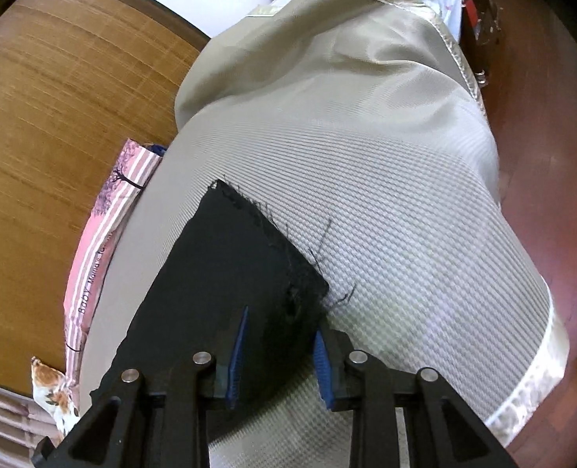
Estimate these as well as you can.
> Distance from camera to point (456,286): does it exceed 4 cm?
Yes.
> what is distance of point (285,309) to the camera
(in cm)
12.3
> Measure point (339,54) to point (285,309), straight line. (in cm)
39.6
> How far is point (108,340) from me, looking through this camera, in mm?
342
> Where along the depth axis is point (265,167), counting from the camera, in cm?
20.4
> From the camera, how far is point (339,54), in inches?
12.3
